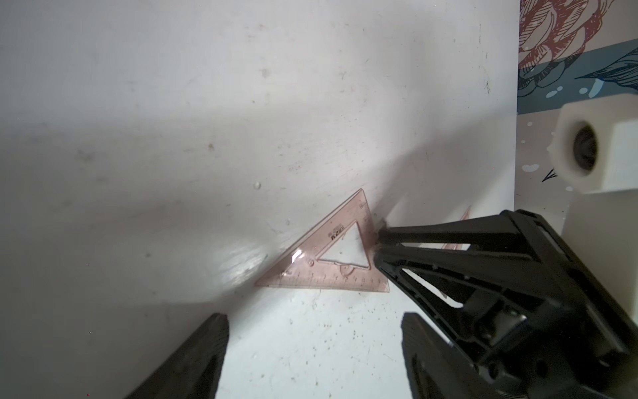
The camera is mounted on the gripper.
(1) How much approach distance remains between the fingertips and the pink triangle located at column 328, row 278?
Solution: Around 3.9cm
